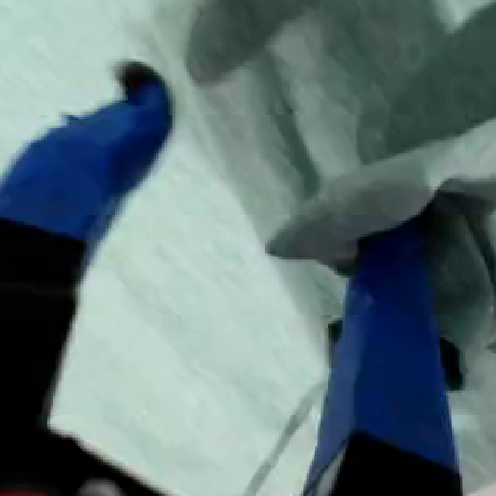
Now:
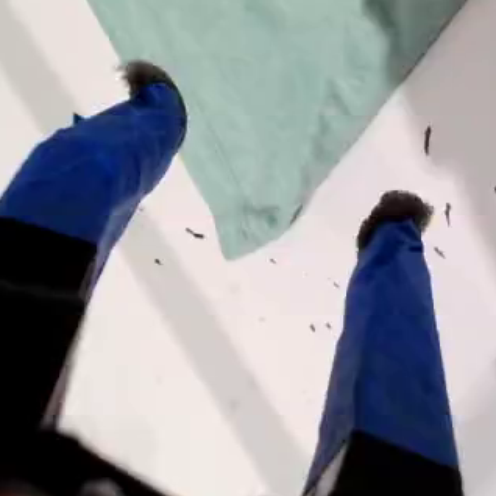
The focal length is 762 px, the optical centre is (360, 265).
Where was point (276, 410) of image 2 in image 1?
out of view
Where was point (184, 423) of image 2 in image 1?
out of view
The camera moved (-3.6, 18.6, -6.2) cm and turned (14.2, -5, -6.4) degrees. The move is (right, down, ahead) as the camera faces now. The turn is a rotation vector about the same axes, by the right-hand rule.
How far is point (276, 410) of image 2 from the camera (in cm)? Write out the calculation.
Same point in image 1: out of view, so can't triangulate
Depth by eye ≈ 36.9 cm
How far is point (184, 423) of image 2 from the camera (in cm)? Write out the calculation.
Same point in image 1: out of view, so can't triangulate
Depth by eye ≈ 40.1 cm
